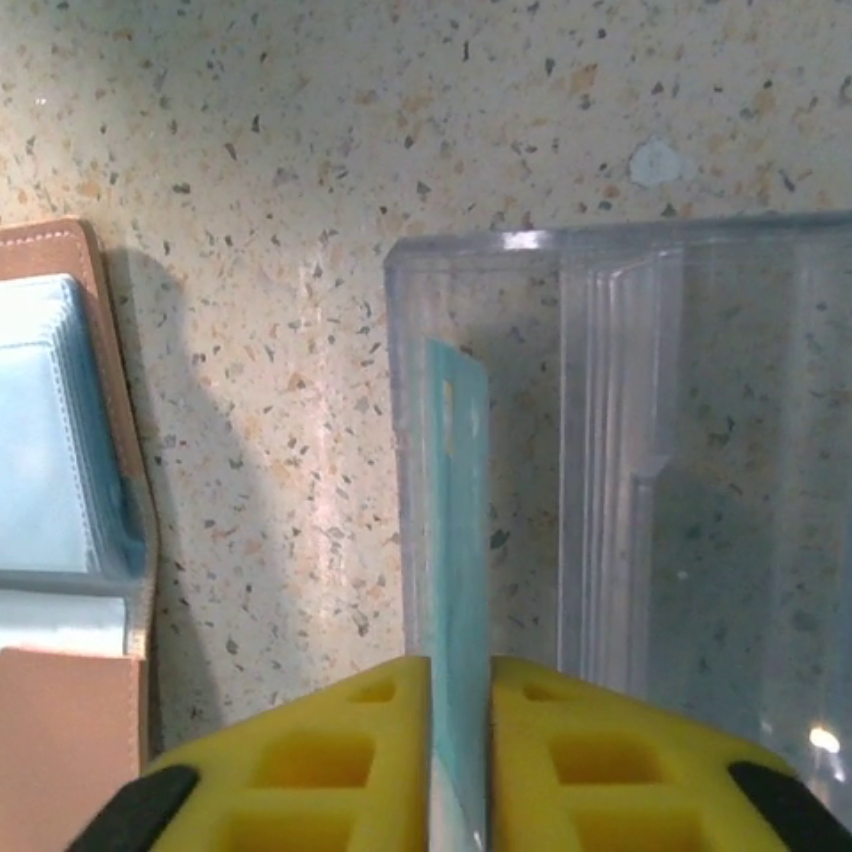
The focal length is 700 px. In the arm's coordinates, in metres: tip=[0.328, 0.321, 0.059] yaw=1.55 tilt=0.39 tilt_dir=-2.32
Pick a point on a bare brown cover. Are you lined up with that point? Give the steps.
Bare brown cover: at (6, 753)
Where the gripper would land: (526, 565)
Gap right in the image ≈ -0.129 m
Gap up in the image ≈ -0.060 m
Image right, in the arm's axes = (cos(yaw), sin(yaw)) = (cos(1.55), sin(1.55)) = (0.021, 1.000)
Image up, in the arm's axes = (-sin(yaw), cos(yaw)) = (-1.000, 0.021)
Move = gap right × image right + gap up × image up = -0.129 × (0.021, 1.000) + (-0.060) × (-1.000, 0.021) = (0.057, -0.130) m
Goal = tip + move = (0.328, 0.321) + (0.057, -0.130) = (0.385, 0.191) m
Distance to move = √(0.057² + (-0.130)²) = 0.142 m
Lined up (within 0.02 m)? 0.142 ≥ 0.02, so no
